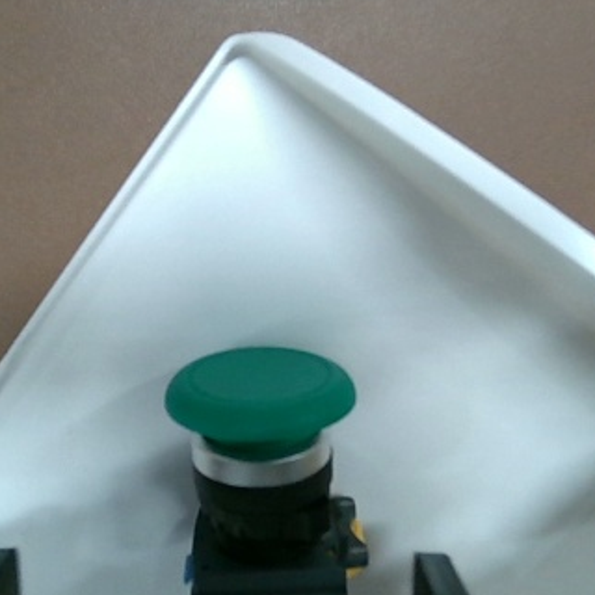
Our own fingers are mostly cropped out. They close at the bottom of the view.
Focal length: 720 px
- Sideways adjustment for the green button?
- right: 0.8 cm
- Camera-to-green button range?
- 14.9 cm
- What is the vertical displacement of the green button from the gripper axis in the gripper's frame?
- up: 4.3 cm
